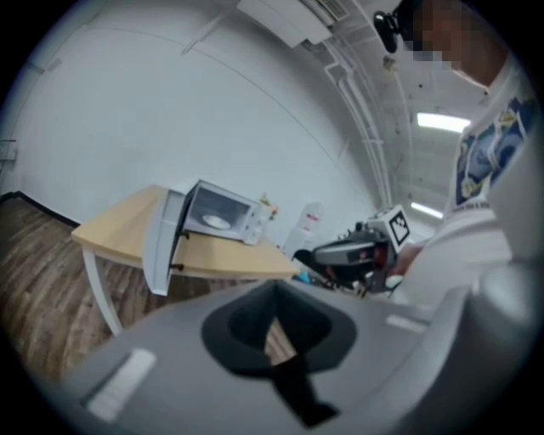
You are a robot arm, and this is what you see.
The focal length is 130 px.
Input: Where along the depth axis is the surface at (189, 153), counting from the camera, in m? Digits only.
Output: 0.965
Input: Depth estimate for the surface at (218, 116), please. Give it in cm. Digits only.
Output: 95.3
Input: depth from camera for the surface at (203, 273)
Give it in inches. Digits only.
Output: 15.6
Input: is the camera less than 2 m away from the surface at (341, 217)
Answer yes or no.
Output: no
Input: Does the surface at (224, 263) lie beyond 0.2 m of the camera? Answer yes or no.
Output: yes
